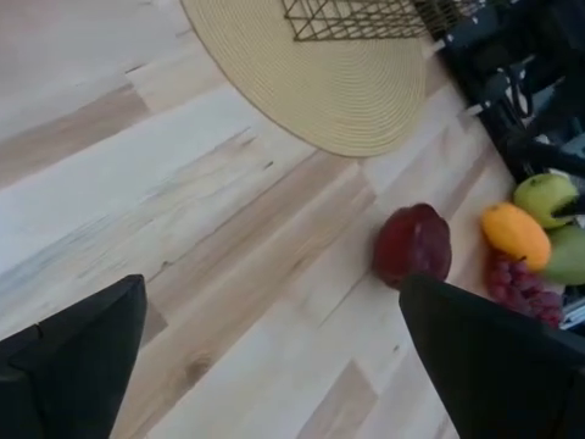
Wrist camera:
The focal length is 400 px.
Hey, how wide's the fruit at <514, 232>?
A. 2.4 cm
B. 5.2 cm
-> B
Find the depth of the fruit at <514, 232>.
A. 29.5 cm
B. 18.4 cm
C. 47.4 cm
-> C
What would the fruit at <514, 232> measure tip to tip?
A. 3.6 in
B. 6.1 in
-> A
